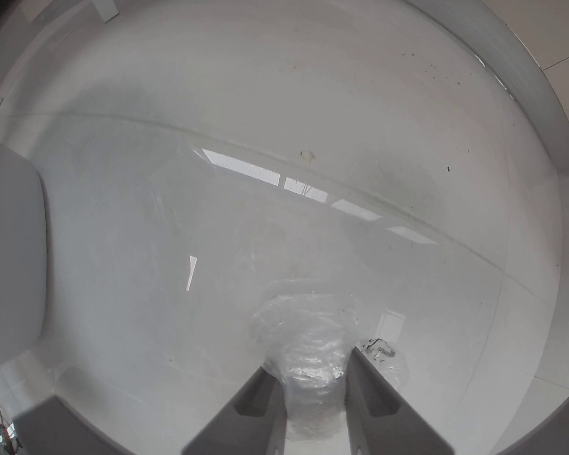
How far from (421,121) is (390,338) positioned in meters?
0.180

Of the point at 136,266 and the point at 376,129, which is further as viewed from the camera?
the point at 376,129

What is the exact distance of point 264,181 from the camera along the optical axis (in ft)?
0.365

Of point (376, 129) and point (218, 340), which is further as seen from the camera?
point (376, 129)

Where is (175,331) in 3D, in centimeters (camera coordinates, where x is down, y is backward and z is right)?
(6.1, -9.8, -6.8)

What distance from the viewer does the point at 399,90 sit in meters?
0.133

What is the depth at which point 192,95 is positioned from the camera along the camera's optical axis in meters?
0.117

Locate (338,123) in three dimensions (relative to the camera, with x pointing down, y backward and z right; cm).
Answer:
(-7.4, -12.1, 3.6)

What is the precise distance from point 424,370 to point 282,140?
20.1 cm

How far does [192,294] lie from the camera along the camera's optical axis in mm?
101

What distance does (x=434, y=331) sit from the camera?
0.104 meters

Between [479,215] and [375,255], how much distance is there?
0.417 feet

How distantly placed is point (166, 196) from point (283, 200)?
7.1 centimetres

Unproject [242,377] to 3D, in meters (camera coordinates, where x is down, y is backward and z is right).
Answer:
(0.090, -0.095, -0.029)

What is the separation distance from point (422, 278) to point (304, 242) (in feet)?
0.294

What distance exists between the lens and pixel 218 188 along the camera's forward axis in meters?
0.109

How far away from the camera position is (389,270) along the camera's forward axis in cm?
10.9

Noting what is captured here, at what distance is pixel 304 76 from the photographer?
0.125m

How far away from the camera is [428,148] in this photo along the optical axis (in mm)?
126

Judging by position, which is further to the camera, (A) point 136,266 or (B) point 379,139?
(B) point 379,139

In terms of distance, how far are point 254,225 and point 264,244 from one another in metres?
0.012
